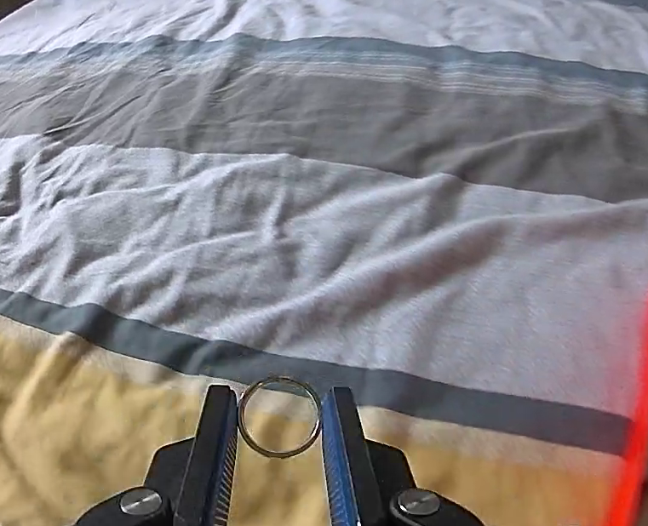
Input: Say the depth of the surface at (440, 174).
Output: 389 millimeters
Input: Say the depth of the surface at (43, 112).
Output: 521 millimeters
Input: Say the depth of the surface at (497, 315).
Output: 300 millimeters
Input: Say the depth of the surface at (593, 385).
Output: 259 millimeters
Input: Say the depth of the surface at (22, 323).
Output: 310 millimeters
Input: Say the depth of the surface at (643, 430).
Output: 208 millimeters
